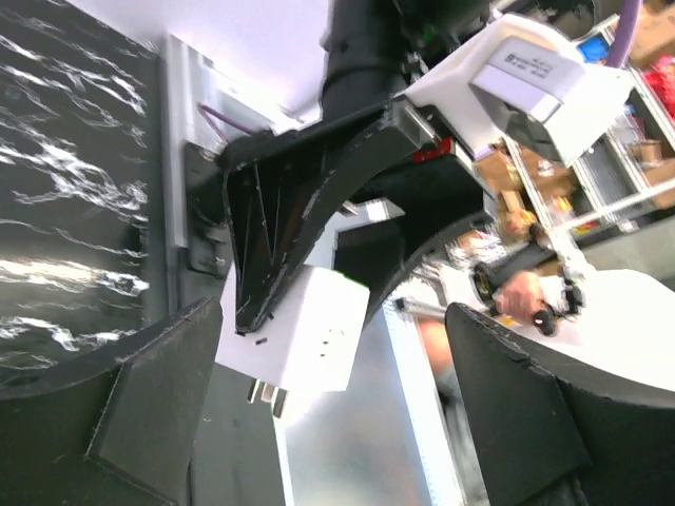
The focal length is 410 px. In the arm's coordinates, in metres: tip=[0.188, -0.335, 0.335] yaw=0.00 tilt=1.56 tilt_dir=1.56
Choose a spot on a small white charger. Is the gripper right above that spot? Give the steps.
Small white charger: at (303, 350)
Going straight down, the gripper lands at: (23, 456)
Gap right in the picture: about 0.027 m
Gap up in the picture: about 0.009 m
Picture right, in the arm's axes = (cos(yaw), sin(yaw)) = (cos(0.00), sin(0.00)) = (1.000, 0.000)
Picture up, in the arm's axes = (-sin(yaw), cos(yaw)) = (0.000, 1.000)
Move = gap right * picture right + gap up * picture up = 0.027 * (1.000, 0.000) + 0.009 * (0.000, 1.000) = (0.027, 0.009) m
Target = tip + move = (0.188, -0.335) + (0.027, 0.009) = (0.215, -0.326) m
Length of the move = sqrt(0.027^2 + 0.009^2) = 0.028 m
Lined up (within 0.02 m)? 0.028 >= 0.02, so no
